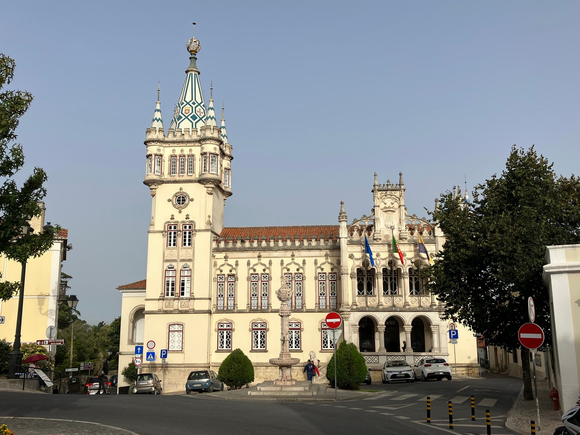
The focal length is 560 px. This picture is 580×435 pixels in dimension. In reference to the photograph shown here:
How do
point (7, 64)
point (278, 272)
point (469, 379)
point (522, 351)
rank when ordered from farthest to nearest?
point (278, 272) > point (469, 379) > point (522, 351) > point (7, 64)

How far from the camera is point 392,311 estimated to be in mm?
44000

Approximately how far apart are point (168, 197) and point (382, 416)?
3254 cm

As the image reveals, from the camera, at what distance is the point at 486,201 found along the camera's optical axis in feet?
82.7

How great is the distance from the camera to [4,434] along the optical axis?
417 inches

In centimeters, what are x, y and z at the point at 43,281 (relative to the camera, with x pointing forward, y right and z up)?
(4344, -1920, -501)

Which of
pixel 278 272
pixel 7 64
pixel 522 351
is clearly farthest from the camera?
pixel 278 272

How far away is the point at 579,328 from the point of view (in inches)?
684

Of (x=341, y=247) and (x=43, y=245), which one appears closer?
(x=43, y=245)

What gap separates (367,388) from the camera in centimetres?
3250

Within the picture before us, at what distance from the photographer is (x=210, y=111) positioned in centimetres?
4897

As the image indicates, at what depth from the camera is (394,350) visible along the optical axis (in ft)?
157

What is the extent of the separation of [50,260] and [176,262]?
9705mm

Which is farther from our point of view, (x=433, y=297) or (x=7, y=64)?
(x=433, y=297)

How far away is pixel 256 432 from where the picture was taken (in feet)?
47.1

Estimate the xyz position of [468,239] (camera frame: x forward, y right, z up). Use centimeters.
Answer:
(2398, 767, -93)

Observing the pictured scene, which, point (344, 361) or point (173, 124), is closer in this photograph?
point (344, 361)

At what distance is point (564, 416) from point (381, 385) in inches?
1009

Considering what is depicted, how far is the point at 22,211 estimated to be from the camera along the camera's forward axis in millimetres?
14469

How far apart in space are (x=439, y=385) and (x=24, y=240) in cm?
2509

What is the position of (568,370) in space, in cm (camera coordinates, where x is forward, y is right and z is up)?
(1719, 855, -471)

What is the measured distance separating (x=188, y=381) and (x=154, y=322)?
1408cm

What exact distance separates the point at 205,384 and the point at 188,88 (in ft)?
93.9
